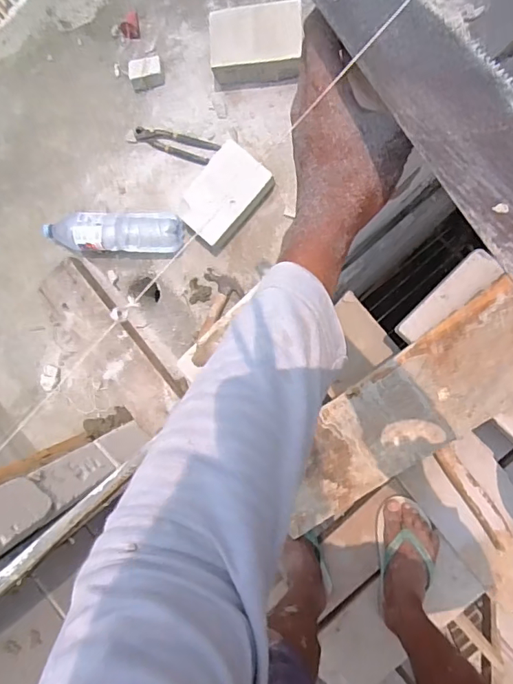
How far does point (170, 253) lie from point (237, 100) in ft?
1.228

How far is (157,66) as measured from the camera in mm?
1088

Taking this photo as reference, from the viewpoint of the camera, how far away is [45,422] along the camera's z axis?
1.277 meters

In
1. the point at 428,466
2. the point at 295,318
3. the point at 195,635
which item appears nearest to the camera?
the point at 195,635

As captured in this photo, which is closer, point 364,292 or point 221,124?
point 364,292

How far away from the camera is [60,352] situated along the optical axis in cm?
118.1

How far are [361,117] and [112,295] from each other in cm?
96.2

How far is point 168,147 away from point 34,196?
0.359 meters

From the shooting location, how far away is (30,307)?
114.4 cm

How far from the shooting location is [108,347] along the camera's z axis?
44.35 inches

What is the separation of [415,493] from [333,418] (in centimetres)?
26.0

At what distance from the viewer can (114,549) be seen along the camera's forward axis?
236 mm

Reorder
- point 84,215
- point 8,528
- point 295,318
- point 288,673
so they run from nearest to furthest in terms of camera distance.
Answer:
point 295,318, point 288,673, point 8,528, point 84,215

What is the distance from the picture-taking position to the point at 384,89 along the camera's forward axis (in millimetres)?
274

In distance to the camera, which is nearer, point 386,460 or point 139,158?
point 386,460

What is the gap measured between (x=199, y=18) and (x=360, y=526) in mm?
1180

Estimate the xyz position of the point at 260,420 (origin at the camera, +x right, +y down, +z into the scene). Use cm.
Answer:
(0.2, 4.4, 27.0)

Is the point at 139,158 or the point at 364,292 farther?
the point at 139,158

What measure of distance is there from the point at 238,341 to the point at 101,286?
3.158ft

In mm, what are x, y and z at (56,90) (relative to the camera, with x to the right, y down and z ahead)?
(-480, -602, 1152)

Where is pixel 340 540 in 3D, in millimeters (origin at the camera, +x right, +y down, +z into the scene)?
(177, 416, 1007)

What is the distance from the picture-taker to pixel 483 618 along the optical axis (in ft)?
7.701

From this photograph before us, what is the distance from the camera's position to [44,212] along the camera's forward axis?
1.195 metres
